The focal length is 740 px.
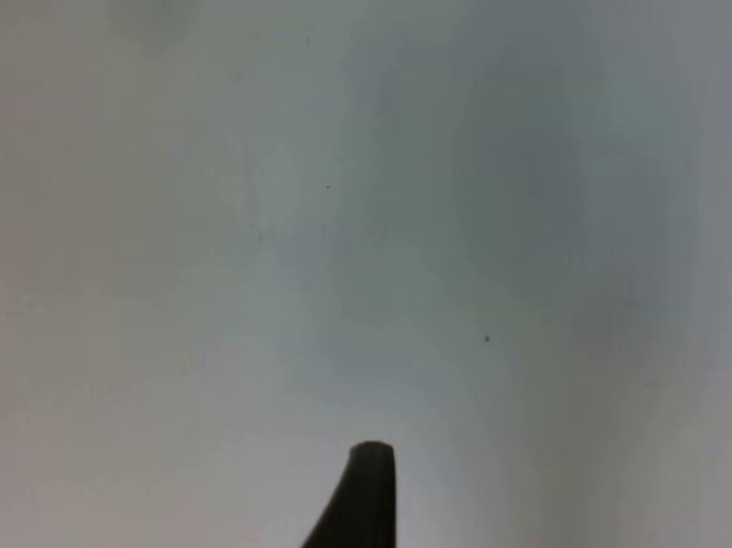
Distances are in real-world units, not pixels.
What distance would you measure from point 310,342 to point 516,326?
9.3 centimetres

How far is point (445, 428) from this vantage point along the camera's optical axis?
1.075 feet

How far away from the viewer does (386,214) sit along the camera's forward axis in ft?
1.12

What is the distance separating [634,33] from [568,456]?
196 millimetres

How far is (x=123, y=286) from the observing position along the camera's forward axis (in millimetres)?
345

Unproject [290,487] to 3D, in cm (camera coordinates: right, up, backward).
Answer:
(-3.4, -9.5, -32.8)

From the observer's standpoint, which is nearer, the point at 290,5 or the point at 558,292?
the point at 558,292

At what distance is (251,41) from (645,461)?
0.26 m

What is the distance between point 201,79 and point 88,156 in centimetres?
6.4

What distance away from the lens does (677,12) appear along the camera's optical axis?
34.8 centimetres

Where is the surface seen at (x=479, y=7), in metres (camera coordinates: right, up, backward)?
(0.053, 0.125, -0.353)

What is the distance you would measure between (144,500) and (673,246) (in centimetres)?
26.2

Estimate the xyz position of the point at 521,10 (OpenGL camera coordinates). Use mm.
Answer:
(72, 123, -352)

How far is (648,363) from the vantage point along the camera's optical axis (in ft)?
1.07

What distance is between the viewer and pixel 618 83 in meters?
0.34

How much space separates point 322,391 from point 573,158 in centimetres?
15.6

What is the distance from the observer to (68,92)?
0.36m

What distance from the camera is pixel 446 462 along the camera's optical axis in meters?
0.33

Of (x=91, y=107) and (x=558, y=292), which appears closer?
(x=558, y=292)

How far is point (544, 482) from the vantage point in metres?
0.32
